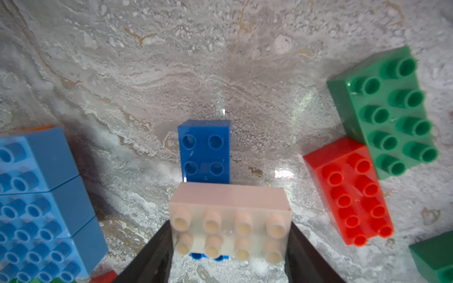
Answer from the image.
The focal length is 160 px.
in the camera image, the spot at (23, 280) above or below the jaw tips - below
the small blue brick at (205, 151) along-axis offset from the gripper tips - 22 millimetres
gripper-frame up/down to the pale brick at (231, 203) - up: 23 millimetres
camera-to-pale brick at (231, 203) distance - 83 millimetres
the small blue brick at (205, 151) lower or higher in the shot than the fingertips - higher
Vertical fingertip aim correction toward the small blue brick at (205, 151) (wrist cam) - up
